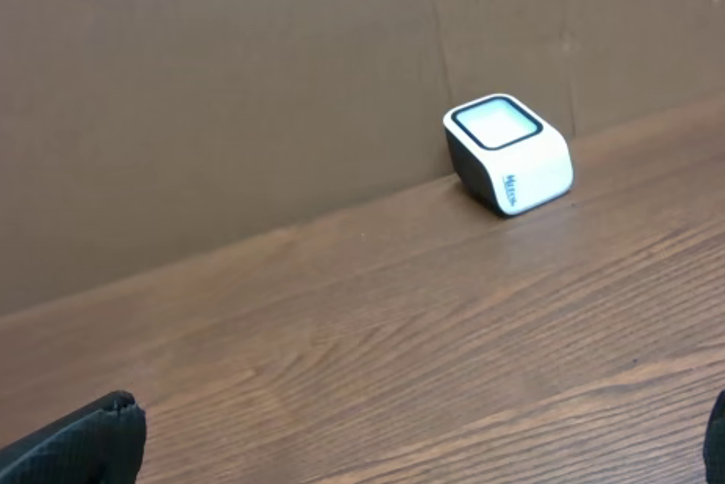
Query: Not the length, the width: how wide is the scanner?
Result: approximately 4.4 inches
